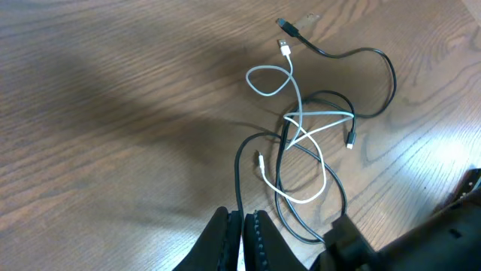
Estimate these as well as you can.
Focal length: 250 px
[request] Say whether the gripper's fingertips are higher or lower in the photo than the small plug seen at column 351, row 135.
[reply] lower
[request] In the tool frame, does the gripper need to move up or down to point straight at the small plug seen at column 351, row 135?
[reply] down
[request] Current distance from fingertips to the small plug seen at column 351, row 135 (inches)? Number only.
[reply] 14
